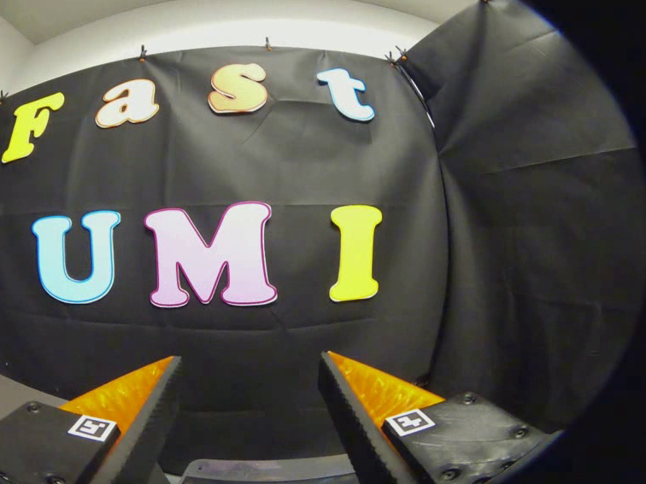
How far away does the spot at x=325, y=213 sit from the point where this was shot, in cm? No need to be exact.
81
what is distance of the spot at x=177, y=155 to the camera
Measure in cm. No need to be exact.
71
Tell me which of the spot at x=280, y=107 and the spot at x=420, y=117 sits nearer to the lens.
spot at x=280, y=107
